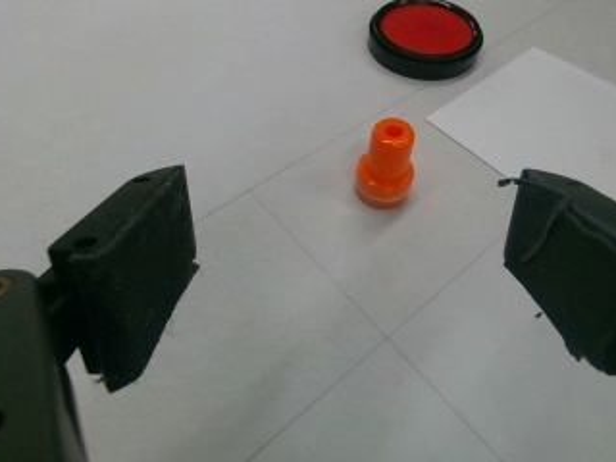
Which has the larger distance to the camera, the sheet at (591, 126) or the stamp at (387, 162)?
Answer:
The sheet, by depth.
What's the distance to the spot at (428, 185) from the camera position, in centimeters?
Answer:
19.8 cm or so.
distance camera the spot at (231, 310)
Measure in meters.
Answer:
I'd say 0.163 m.
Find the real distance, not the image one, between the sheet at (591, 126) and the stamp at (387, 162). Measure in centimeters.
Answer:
They're about 13.3 cm apart.
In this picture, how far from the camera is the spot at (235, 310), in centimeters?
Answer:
Close to 16.3 cm.
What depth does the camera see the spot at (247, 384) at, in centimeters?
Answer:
It's roughly 14.7 cm from the lens.
